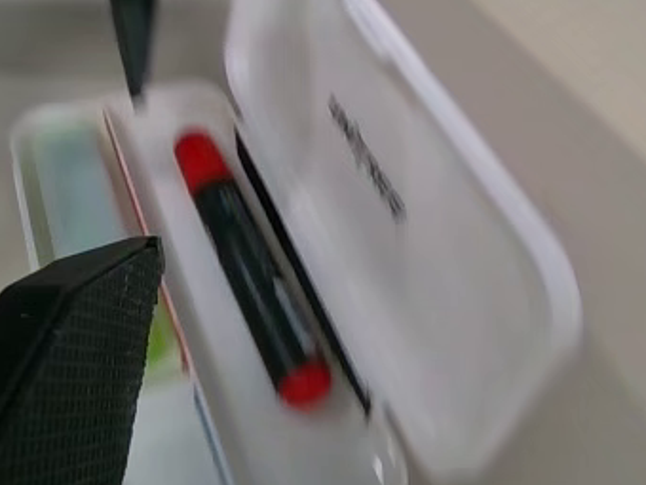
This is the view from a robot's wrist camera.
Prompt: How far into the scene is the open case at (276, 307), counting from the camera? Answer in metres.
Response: 0.252 metres

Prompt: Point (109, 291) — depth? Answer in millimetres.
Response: 86 millimetres

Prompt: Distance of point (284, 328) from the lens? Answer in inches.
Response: 9.8 inches

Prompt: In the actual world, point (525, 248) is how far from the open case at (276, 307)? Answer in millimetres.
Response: 111 millimetres

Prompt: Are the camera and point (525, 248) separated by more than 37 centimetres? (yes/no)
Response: No

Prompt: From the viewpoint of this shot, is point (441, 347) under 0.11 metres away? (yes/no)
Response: No

